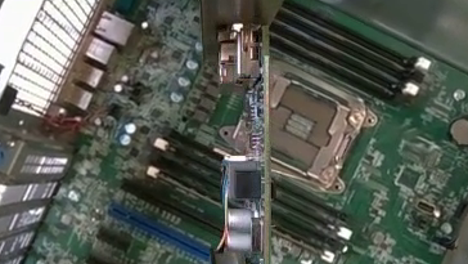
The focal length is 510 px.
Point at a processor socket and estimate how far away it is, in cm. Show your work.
Location: (318, 124)
Edges: (293, 175), (328, 86)
Span in the image = √((328 - 293)² + (175 - 86)²) = 96 px
True span ≈ 7.1 cm
Distance = focal length × true span / span in the image = 510 × 7.1 / 96 = 37.7 cm
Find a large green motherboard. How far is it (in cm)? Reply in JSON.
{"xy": [129, 235], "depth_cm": 38.1}
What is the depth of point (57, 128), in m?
0.356
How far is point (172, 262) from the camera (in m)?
0.382
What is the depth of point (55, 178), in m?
0.362
